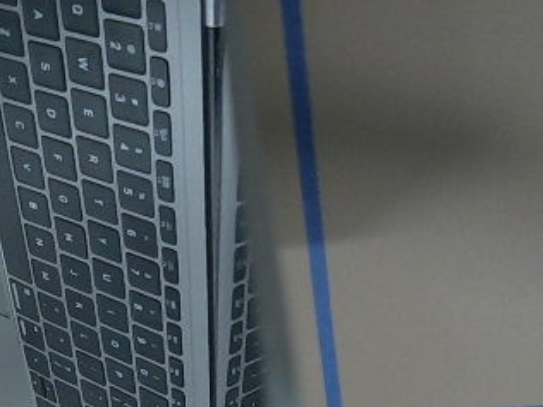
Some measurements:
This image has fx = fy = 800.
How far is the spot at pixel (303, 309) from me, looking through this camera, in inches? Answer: 17.6 inches
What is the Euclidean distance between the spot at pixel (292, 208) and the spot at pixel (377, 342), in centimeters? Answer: 9.8 centimeters
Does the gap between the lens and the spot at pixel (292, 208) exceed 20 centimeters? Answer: yes
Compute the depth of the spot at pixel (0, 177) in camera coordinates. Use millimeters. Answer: 327 millimeters
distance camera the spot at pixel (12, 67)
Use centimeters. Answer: 28.9 centimeters
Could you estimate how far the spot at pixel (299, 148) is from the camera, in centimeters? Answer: 40.7 centimeters
